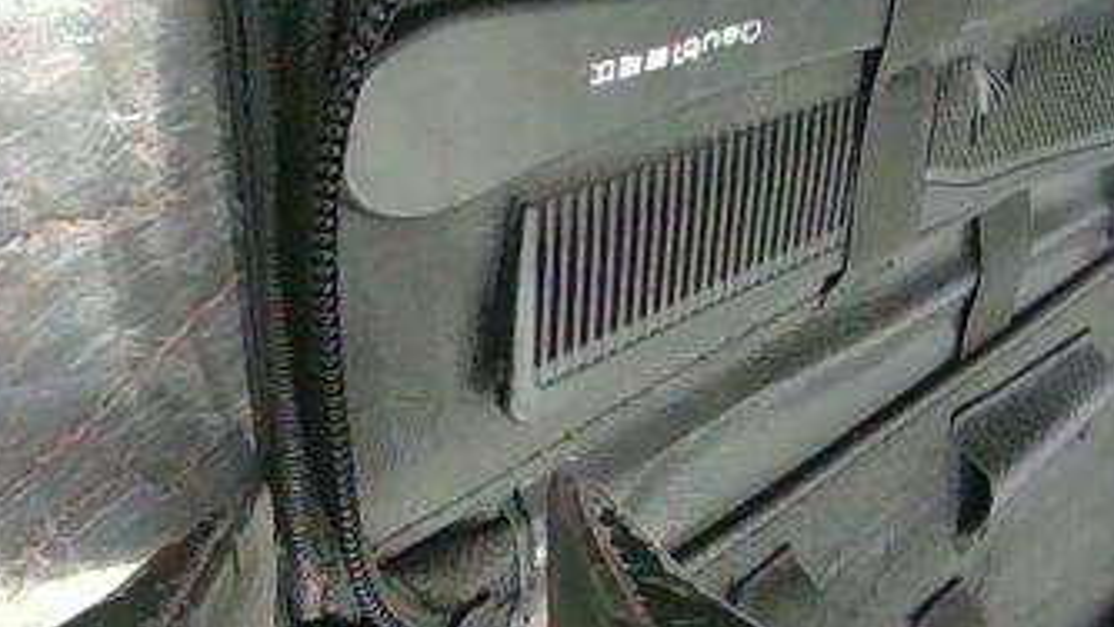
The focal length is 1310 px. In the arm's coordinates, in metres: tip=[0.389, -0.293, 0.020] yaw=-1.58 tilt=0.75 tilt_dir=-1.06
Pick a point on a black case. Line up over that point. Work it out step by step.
Black case: at (715, 111)
Where the gripper would land: (389, 492)
Gap right in the picture: about 0.054 m
Gap up in the picture: about 0.033 m
Picture right, in the arm's axes = (cos(yaw), sin(yaw)) = (cos(-1.58), sin(-1.58)) = (-0.009, -1.000)
Picture up, in the arm's axes = (-sin(yaw), cos(yaw)) = (1.000, -0.009)
Move = gap right * picture right + gap up * picture up = 0.054 * (-0.009, -1.000) + 0.033 * (1.000, -0.009) = (0.033, -0.054) m
Goal = tip + move = (0.389, -0.293) + (0.033, -0.054) = (0.422, -0.347) m
Length of the move = sqrt(0.033^2 + (-0.054)^2) = 0.063 m
Lined up before the move (within 0.02 m)? 0.063 >= 0.02, so no
